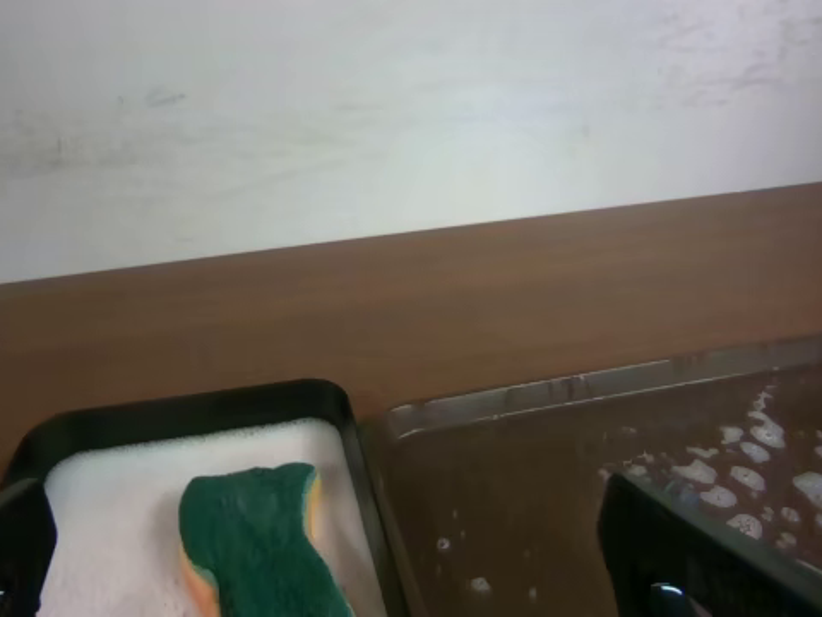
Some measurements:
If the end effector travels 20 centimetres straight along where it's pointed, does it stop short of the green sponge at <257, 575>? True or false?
false
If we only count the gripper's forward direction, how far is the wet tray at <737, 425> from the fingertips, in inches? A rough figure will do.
roughly 8 inches
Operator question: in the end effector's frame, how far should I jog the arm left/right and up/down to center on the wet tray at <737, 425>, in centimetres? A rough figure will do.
right by 25 centimetres, down by 14 centimetres
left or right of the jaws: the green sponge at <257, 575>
left
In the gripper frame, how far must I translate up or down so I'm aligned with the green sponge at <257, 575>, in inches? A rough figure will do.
down by 5 inches
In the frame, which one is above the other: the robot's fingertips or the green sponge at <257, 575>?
the robot's fingertips
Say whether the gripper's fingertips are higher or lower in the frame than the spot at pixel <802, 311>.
lower
